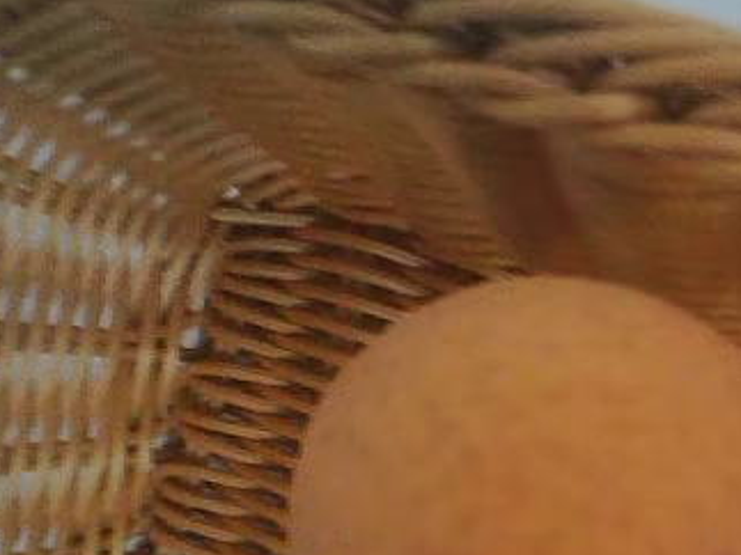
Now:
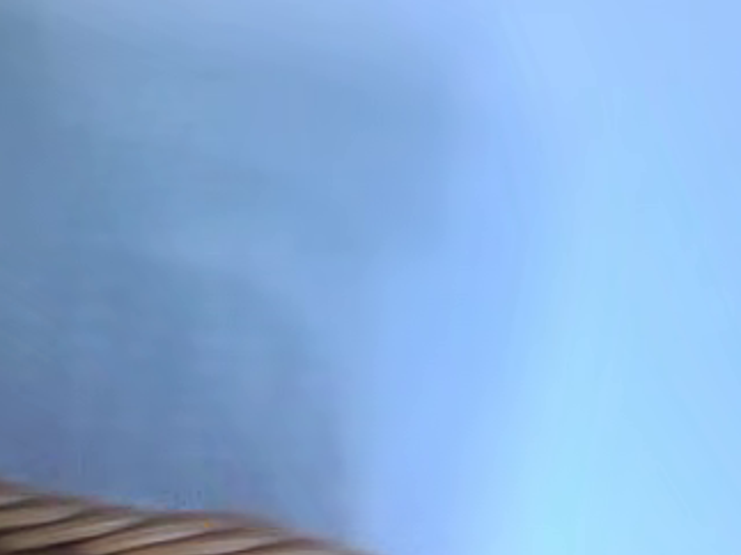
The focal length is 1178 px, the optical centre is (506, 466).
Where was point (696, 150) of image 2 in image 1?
out of view
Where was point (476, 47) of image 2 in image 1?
out of view
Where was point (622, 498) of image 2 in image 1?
out of view
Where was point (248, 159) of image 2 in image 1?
out of view
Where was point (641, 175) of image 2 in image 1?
out of view
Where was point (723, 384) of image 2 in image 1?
out of view
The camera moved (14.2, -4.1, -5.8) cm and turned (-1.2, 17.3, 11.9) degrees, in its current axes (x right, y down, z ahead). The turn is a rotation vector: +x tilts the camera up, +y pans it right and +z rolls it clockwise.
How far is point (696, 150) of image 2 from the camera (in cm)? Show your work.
In image 1: out of view, so can't triangulate
Depth ≈ 26.7 cm
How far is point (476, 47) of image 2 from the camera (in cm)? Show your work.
In image 1: out of view, so can't triangulate
Depth ≈ 25.4 cm
